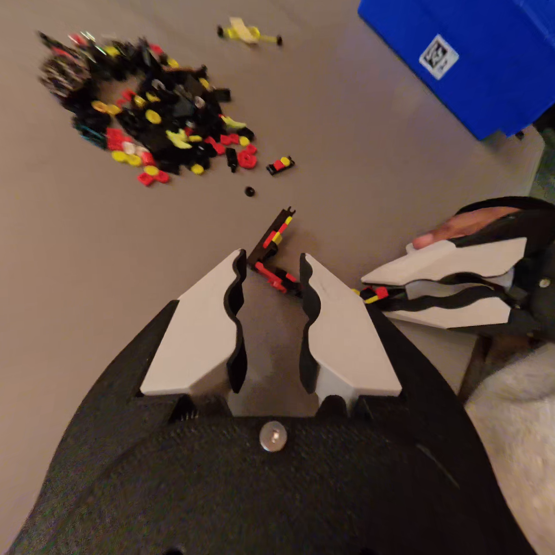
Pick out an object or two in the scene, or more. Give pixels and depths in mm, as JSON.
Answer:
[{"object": "yellow axle", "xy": [249, 32], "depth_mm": 242}, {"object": "lego model", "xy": [271, 237], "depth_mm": 165}, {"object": "black stud", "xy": [249, 191], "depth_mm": 194}, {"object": "blue bin", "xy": [465, 60], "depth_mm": 303}]

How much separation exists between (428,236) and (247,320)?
16.4 centimetres

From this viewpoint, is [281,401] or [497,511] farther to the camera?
[281,401]

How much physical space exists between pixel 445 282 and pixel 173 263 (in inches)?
8.75

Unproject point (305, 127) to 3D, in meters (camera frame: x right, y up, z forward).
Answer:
(0.028, 0.153, 0.237)

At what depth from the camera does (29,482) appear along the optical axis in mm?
110

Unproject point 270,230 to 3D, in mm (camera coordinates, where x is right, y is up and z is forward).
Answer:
(-5, 34, 168)

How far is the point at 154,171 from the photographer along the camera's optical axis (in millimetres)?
167

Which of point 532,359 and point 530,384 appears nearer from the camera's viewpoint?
point 530,384

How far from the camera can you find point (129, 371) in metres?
0.067

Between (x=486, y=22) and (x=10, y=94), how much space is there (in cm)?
46.9

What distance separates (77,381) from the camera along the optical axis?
126mm

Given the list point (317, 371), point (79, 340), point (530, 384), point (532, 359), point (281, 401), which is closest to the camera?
point (317, 371)

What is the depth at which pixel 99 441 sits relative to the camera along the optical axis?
0.052 m

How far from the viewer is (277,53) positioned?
0.827 ft

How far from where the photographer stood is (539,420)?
0.554 feet

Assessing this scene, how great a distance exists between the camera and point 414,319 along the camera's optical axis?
183 millimetres

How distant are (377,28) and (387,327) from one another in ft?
1.504
